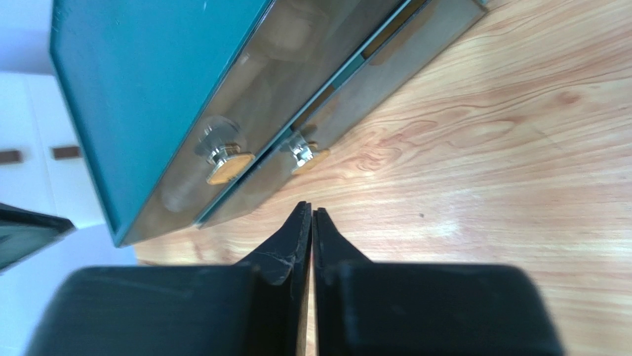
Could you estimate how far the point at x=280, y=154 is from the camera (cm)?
27.6 cm.
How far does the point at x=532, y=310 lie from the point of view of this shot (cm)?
3.3 cm.
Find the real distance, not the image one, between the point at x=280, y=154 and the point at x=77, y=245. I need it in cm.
67.2 cm.
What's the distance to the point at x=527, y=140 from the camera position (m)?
0.206 m.
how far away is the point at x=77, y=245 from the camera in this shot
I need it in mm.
700 mm.
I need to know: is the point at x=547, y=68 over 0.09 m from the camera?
Yes.
